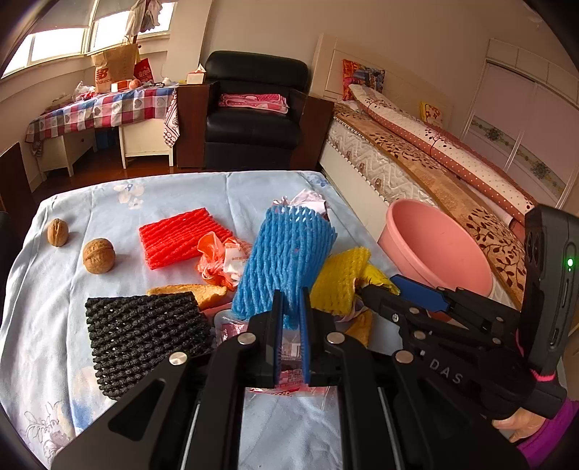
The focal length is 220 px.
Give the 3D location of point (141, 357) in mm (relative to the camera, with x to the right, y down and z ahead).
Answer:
(-98, 78, 107)

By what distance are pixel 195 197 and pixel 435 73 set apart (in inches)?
106.92

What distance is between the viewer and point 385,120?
3.646ft

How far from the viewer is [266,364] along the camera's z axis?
7.0 cm

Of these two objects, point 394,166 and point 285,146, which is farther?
point 285,146

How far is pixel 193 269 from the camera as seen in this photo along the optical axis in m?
0.209

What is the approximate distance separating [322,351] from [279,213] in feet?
0.348

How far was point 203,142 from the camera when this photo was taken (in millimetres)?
1142

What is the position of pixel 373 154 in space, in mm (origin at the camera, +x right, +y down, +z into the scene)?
(377, -383, 916)

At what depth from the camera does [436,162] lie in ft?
2.669

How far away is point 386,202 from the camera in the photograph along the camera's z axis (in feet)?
2.812

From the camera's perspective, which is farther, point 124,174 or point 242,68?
point 242,68

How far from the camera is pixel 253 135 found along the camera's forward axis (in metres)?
1.175

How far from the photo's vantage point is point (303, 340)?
81mm

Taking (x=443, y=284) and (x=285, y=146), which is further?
(x=285, y=146)

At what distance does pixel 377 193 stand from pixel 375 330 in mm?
826

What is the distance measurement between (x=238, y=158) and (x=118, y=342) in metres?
1.301
